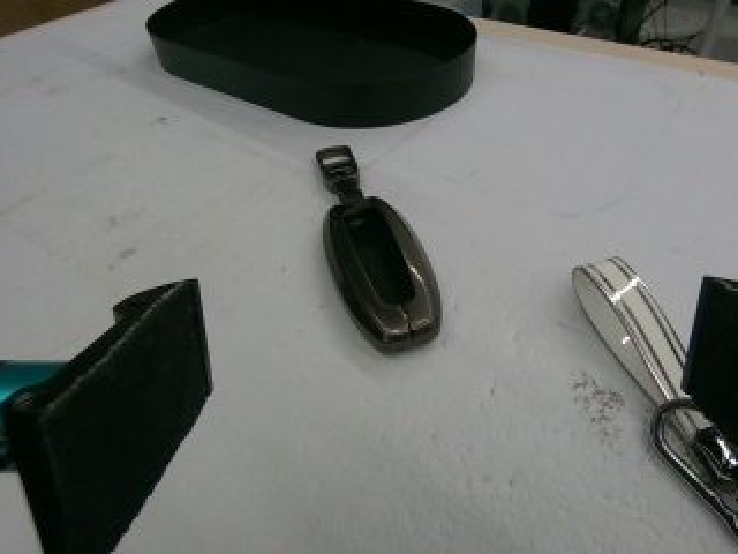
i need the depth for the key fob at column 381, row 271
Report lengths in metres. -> approx. 0.208 metres
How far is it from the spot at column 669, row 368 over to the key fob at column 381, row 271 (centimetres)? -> approx. 11.1 centimetres
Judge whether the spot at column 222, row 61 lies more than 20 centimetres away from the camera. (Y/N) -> Y
